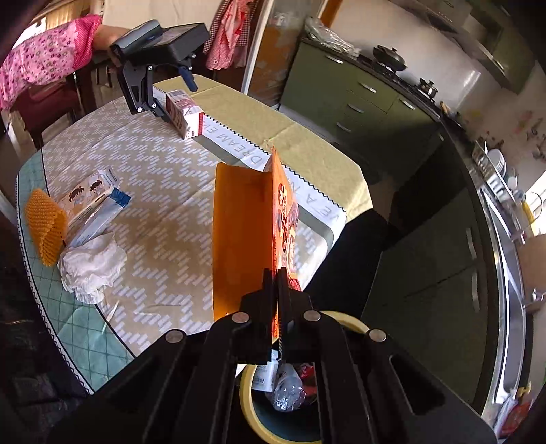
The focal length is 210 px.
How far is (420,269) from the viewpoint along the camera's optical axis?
752mm

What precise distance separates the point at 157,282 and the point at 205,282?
0.193 ft

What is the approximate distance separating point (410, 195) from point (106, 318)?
1.669 m

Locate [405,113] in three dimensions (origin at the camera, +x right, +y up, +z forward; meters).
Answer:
(1.119, 0.933, 1.327)

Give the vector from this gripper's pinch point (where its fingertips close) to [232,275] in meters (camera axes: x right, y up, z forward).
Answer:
(-0.028, 0.003, 0.001)

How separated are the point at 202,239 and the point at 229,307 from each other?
142mm

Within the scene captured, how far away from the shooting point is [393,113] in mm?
1392

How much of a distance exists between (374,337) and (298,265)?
207 mm

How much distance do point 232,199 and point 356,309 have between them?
1.140m

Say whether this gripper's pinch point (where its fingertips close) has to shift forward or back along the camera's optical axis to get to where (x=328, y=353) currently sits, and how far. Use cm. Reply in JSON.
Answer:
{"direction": "back", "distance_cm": 7.4}

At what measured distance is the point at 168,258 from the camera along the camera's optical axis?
228 mm

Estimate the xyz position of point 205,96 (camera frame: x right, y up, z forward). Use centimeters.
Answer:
(-17.0, 31.5, 43.2)

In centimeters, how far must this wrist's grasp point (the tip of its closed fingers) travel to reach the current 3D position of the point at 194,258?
14.5

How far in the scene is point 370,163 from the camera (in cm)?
185.4

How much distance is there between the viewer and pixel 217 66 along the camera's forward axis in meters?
1.107

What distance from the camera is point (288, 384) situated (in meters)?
0.315

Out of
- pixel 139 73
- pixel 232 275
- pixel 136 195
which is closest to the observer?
pixel 232 275

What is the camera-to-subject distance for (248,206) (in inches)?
5.36

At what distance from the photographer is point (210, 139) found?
35.1 cm

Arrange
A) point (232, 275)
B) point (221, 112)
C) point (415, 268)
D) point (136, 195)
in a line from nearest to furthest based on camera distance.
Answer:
1. point (232, 275)
2. point (136, 195)
3. point (221, 112)
4. point (415, 268)

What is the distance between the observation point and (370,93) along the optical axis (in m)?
1.385

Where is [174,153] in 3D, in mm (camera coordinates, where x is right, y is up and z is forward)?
(-168, 118, 313)

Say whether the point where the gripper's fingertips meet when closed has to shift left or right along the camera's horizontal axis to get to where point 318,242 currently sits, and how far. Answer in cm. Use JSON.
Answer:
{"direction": "right", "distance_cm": 6.4}

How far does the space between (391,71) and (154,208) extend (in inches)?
86.06

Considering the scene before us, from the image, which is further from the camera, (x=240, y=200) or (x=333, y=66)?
(x=333, y=66)

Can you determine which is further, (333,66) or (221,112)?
(333,66)

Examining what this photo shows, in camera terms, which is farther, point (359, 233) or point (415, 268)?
point (359, 233)
